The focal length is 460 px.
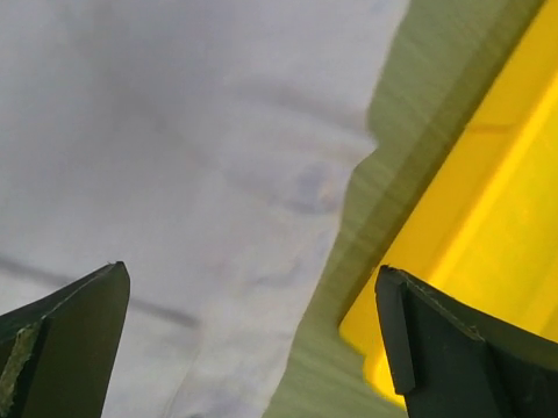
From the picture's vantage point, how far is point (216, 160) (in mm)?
259

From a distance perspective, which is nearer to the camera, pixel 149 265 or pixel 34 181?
pixel 34 181

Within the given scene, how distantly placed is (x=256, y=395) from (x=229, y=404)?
1.9 centimetres

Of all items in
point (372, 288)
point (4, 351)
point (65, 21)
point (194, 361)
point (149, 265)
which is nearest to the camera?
point (4, 351)

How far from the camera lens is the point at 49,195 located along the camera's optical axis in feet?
0.73

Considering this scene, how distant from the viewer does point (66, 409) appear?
100mm

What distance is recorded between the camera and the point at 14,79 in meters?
0.21

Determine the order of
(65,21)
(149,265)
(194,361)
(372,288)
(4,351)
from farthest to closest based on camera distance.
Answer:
(372,288), (194,361), (149,265), (65,21), (4,351)

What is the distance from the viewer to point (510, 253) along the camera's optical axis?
394mm

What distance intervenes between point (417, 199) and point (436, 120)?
0.189ft

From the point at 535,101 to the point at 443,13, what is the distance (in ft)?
0.28

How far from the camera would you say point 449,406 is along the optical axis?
0.10 meters

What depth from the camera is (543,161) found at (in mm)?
393

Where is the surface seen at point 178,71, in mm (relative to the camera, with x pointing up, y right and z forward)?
(73, -53, 241)

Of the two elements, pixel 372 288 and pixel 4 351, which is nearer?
pixel 4 351

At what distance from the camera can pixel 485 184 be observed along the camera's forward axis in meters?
0.28

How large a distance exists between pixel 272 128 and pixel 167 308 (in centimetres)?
12.2

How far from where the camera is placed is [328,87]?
28.5 centimetres

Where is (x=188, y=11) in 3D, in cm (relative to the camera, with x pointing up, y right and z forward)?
(10.3, -4.7, 23.8)

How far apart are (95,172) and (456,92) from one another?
0.25 m

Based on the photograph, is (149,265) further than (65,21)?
Yes

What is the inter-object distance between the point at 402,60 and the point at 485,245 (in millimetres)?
170

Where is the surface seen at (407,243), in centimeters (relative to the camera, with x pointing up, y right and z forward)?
(-2.3, 8.7, 31.2)
